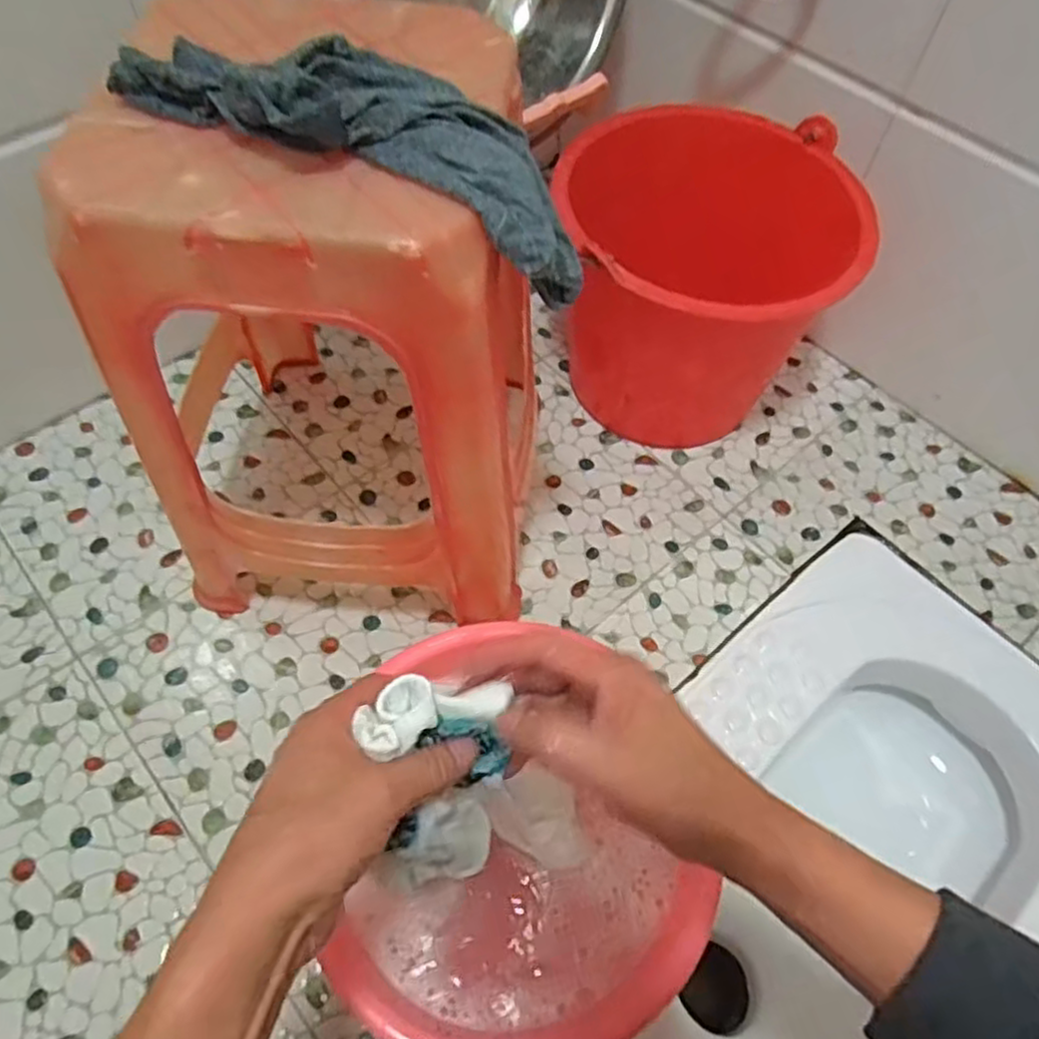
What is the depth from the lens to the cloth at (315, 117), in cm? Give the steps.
Edges: (117, 51), (582, 273)
Actual span across the line of sight ≈ 29.5 cm
Apparent span = √((582 − 117)² + (273 − 51)²) = 515 px
Focal length ≈ 730 px
Depth = focal length × actual span ÷ apparent span = 730 × 29.5 ÷ 515 = 41.8 cm
